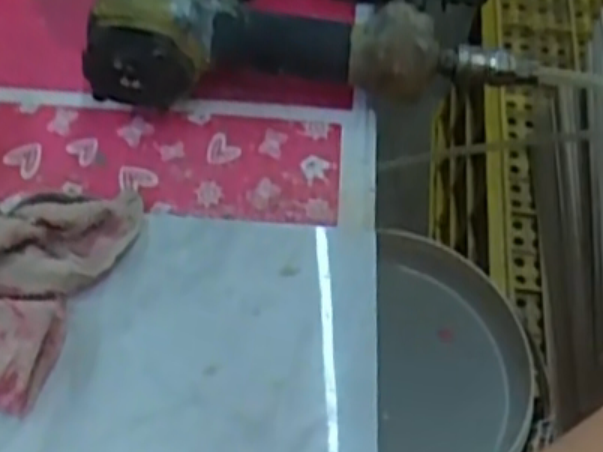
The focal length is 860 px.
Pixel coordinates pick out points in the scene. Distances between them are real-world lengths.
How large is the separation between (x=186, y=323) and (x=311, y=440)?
84 millimetres

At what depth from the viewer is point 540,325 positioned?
90.0cm

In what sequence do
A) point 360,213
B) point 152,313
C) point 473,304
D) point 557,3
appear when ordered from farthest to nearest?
point 557,3 → point 473,304 → point 360,213 → point 152,313

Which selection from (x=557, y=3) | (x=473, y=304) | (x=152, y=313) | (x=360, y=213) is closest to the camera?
(x=152, y=313)

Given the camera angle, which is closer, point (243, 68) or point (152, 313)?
point (152, 313)

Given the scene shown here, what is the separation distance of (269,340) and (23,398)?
0.119m

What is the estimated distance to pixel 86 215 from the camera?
437mm

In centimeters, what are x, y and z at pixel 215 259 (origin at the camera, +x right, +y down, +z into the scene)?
(-4.5, 1.7, 44.5)

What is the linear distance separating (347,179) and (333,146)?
2.5 centimetres

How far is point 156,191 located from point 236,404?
13.7 centimetres

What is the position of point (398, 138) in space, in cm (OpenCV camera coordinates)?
(11.3, -10.2, 100.9)

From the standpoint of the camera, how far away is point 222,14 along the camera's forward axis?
1.599ft

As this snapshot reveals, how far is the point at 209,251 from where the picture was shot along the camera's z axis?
1.465 feet

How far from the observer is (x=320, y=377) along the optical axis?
418 millimetres

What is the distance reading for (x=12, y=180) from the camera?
482 mm

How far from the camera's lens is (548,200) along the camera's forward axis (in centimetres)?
88.1

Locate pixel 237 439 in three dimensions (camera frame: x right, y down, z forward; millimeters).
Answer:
(-30, 99, 402)

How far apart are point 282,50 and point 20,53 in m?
0.172

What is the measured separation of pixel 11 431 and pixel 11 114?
20.1 cm

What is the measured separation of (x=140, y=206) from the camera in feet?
1.505

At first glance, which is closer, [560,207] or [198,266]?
[198,266]

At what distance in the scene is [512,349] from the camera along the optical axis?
34.26 inches

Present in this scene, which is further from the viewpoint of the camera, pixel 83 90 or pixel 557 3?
pixel 557 3
